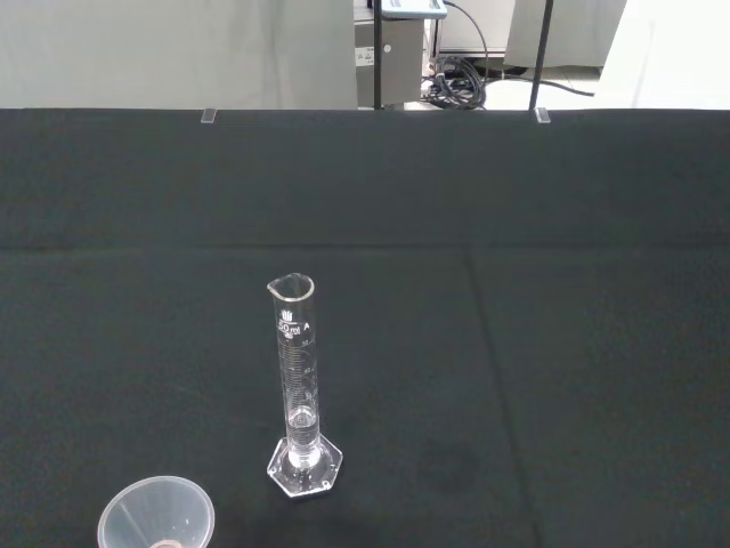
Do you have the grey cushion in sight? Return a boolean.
false

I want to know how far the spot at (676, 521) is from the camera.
~54.6cm

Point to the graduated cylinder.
(299, 387)

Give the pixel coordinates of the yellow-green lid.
can't see any yellow-green lid

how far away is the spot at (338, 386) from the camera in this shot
~64.1cm

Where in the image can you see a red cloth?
not in the image

